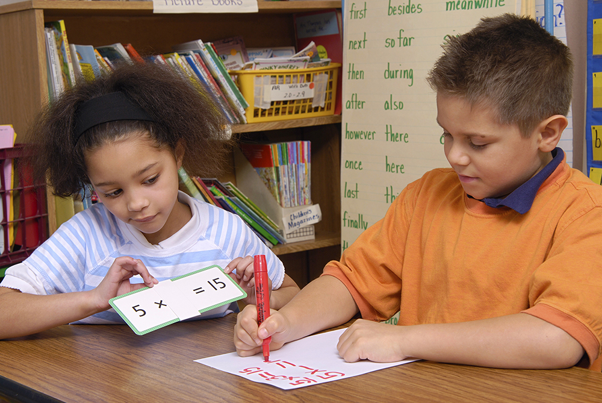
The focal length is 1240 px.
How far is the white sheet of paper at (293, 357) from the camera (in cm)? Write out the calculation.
Opposite edges: (194, 361), (413, 359)
True size ≈ 28.5 cm
Size in pixels = √((413 − 194)² + (361 − 359)²) = 219 px
Depth = focal length × true size ÷ size in pixels = 1240 × 28.5 ÷ 219 = 161.4 cm
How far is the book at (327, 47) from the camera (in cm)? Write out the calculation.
Opposite edges: (325, 10), (335, 113)
True size ≈ 27.0 cm
Size in pixels = √((335 − 325)² + (113 − 10)²) = 103 px
Depth = focal length × true size ÷ size in pixels = 1240 × 27.0 ÷ 103 = 325.0 cm
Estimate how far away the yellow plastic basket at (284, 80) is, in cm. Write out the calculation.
Opposite edges: (230, 74), (341, 66)
True size ≈ 26.5 cm
Size in pixels = √((341 − 230)² + (74 − 66)²) = 111 px
Depth = focal length × true size ÷ size in pixels = 1240 × 26.5 ÷ 111 = 296.0 cm
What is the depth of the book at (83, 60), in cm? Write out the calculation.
Opposite edges: (82, 45), (89, 81)
True size ≈ 7.2 cm
Size in pixels = √((89 − 82)² + (81 − 45)²) = 37 px
Depth = focal length × true size ÷ size in pixels = 1240 × 7.2 ÷ 37 = 241.3 cm
